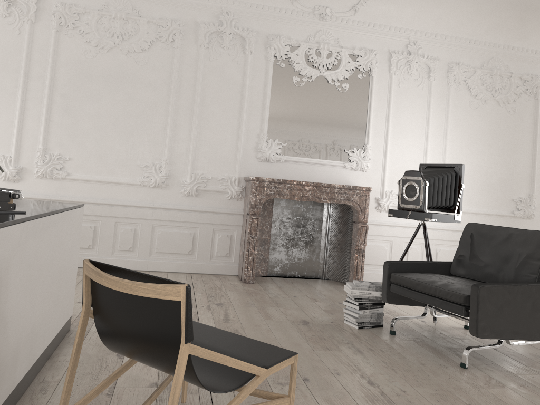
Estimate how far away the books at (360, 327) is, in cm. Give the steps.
Edge pixels: (344, 323), (383, 326)
True size ~ 33.5 cm
Size in pixels = sqrt((383 - 344)**2 + (326 - 323)**2) = 39 px
Focal length ~ 470 px
Distance from the camera = focal length * true size / size in pixels = 470 * 33.5 / 39 = 403.7 cm
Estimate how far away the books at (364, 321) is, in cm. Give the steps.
Edge pixels: (344, 319), (383, 322)
True size ~ 33.7 cm
Size in pixels = sqrt((383 - 344)**2 + (322 - 319)**2) = 39 px
Distance from the camera = focal length * true size / size in pixels = 470 * 33.7 / 39 = 406.1 cm
